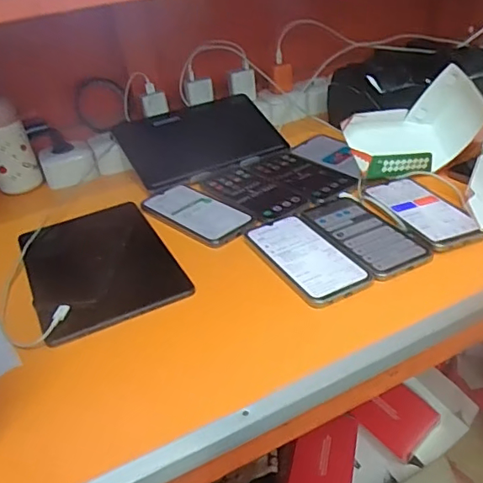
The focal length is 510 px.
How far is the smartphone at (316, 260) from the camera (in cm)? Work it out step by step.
Opposite edges: (246, 234), (371, 281)
Physical size across the view ≈ 15.5 cm
Size in the image = √((371 − 246)² + (281 − 234)²) = 134 px
Depth = focal length × physical size / size in the image = 510 × 15.5 / 134 = 59.0 cm
